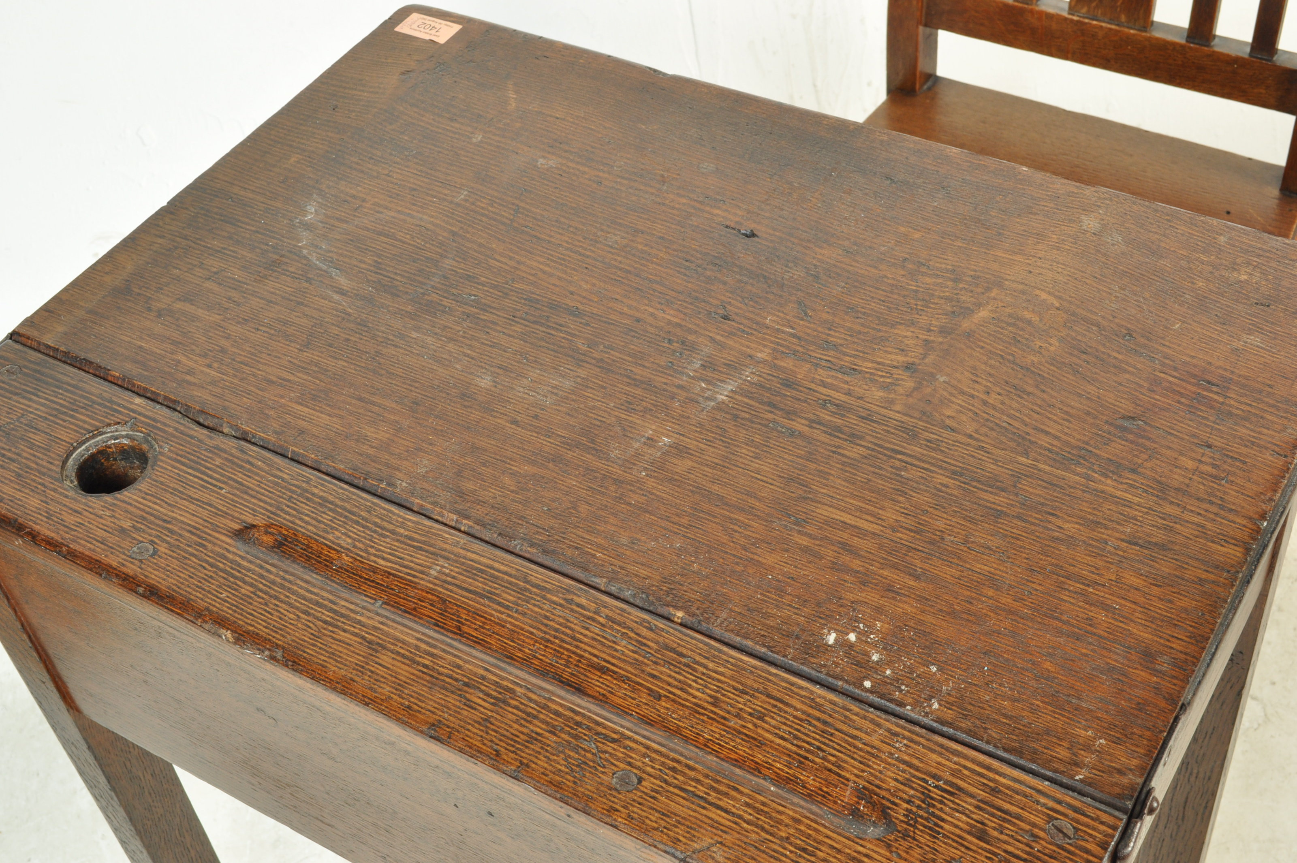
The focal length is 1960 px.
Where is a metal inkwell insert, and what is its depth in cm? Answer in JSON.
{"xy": [109, 460], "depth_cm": 89.9}
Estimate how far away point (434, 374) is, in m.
0.91
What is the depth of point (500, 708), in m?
0.80
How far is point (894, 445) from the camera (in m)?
0.86
